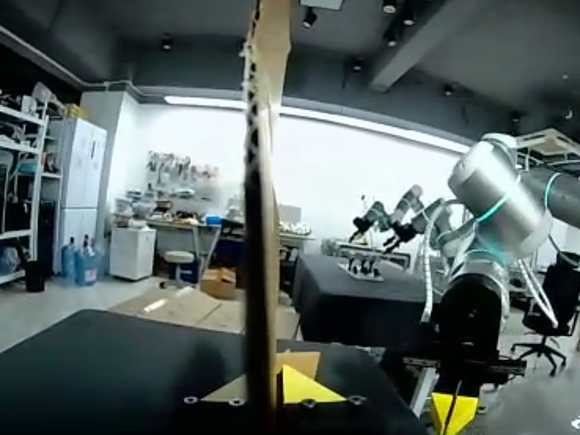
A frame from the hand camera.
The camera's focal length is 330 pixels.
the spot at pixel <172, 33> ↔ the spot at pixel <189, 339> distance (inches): 180.2
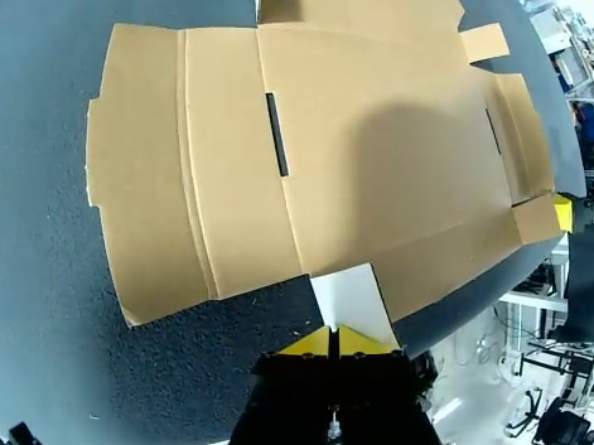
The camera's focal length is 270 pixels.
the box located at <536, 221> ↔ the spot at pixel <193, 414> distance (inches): 10.7
